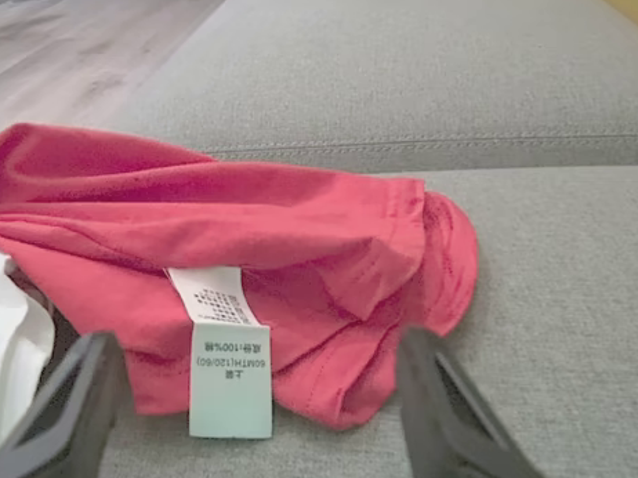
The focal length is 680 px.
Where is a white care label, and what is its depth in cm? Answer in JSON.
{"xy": [231, 340], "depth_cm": 20.3}
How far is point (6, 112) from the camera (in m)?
1.884
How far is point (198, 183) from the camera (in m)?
0.267
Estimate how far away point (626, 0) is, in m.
0.842
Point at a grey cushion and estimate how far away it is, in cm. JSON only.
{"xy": [397, 53], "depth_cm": 61.9}
